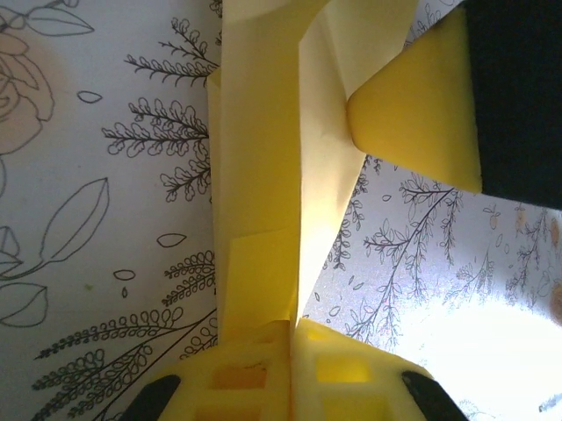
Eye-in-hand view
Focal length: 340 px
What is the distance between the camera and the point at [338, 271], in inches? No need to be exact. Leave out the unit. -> 5
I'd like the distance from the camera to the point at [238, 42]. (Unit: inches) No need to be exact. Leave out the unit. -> 4
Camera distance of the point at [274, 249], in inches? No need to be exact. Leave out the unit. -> 4
